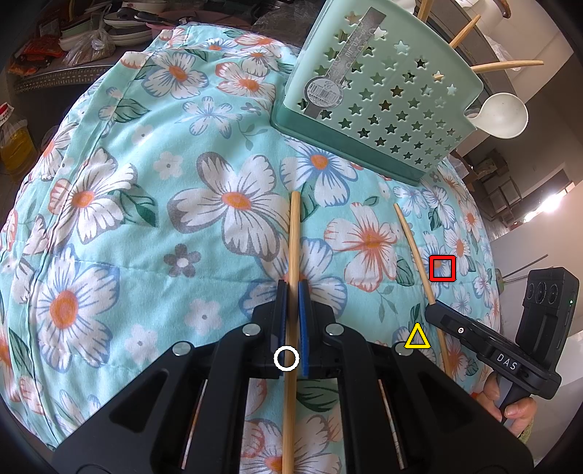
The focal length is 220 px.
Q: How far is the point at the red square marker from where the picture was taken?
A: 0.195m
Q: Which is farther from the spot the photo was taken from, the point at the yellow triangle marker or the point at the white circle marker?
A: the point at the yellow triangle marker
